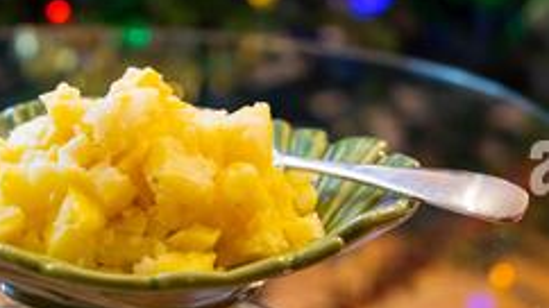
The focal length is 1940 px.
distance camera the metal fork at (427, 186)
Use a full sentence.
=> Looking through the camera, the metal fork at (427, 186) is about 31 in away.
